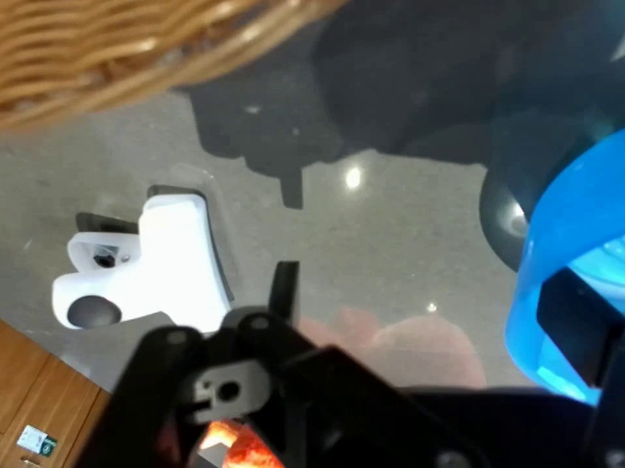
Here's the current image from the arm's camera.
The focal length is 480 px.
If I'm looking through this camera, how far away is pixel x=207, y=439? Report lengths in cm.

Somewhere near 39.1 centimetres.

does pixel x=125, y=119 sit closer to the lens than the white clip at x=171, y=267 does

yes

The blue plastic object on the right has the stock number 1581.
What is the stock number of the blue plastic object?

It is 1581.

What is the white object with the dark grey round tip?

It is a plastic clip.

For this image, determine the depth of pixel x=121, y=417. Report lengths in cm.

Looks like 8.6 centimetres.

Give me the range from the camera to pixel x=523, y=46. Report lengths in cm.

The camera is 12.7 centimetres from pixel x=523, y=46.

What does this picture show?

A close-up view from a gripper's camera shows a white clip, part of a woven basket and a blue plastic object on a shiny grey surface.

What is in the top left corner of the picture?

It is part of a woven wicker basket.

